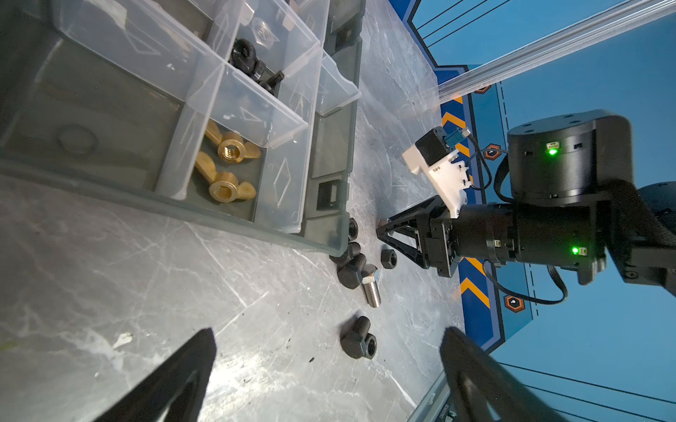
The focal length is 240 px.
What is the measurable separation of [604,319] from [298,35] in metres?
0.813

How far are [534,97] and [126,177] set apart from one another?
881 mm

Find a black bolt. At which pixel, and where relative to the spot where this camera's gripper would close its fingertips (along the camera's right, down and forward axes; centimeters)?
[356,328], offset (3.1, 7.7, 17.0)

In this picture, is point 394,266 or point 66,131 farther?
point 394,266

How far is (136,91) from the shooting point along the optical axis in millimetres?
142

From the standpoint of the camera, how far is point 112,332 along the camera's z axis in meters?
0.123

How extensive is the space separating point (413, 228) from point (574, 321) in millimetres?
585

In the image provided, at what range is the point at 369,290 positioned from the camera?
290 mm

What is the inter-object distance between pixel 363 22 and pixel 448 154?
0.279 metres

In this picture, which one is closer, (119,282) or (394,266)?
(119,282)

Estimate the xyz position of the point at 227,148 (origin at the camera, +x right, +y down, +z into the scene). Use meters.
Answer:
(-0.073, -0.039, 0.170)

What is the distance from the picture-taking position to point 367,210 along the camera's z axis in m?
0.328

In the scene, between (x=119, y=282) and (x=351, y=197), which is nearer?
(x=119, y=282)

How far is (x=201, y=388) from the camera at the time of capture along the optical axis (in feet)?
0.277

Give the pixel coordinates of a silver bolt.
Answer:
[370, 288]

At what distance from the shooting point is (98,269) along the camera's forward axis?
0.122 meters

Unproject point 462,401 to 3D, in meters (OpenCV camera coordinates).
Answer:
(0.049, 0.067, 0.087)

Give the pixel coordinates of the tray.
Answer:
(182,205)

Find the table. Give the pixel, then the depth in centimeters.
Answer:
(127,292), 13.0 centimeters

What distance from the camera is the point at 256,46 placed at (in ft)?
0.655

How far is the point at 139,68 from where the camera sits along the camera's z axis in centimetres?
13.6
